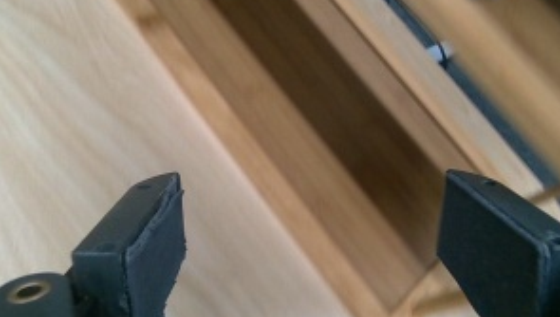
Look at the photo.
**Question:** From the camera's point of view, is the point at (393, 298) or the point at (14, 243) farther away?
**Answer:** point at (393, 298)

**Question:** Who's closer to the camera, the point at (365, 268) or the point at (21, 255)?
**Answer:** point at (21, 255)

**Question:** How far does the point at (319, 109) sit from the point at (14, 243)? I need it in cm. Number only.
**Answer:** 24.8

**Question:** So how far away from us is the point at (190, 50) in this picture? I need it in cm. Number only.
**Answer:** 34.3

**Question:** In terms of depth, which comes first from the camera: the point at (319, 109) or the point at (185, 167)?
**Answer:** point at (185, 167)

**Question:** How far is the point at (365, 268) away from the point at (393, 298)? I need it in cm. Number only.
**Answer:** 3.1

